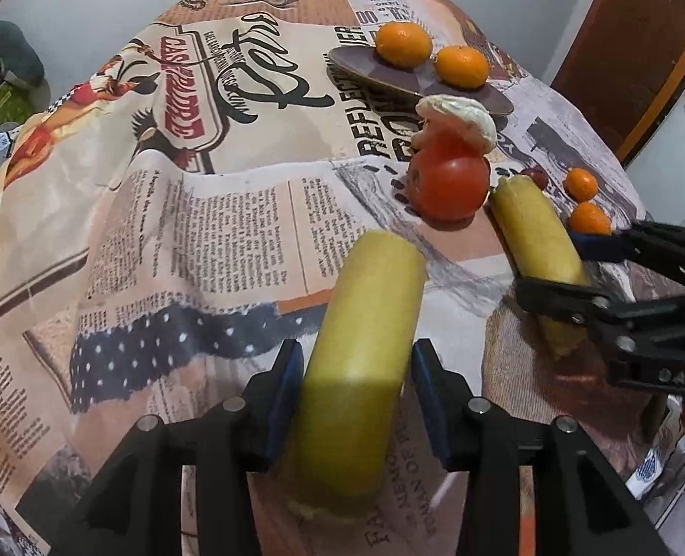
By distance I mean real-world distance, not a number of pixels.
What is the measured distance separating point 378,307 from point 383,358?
1.9 centimetres

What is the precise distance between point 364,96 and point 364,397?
0.237m

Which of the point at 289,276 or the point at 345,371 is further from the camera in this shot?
the point at 289,276

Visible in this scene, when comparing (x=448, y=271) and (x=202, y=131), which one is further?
(x=202, y=131)

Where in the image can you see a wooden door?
(635, 51)

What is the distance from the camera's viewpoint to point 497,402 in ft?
0.398

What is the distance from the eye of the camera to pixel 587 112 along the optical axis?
1.280 meters

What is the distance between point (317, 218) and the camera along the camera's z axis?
0.164 meters

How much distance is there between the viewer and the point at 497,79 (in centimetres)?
30.6

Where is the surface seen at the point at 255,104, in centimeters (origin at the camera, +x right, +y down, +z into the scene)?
(-7.2, -13.8, 20.8)

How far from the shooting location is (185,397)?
0.333 feet

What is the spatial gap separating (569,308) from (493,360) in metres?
0.045

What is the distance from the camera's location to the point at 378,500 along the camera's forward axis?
96 millimetres

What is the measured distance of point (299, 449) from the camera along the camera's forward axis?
93 mm

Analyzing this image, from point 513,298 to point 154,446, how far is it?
0.169 meters

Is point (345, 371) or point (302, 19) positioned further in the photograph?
point (302, 19)

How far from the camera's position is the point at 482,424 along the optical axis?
6.6cm

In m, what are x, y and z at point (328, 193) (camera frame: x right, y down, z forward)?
(-0.008, -0.049, 0.172)
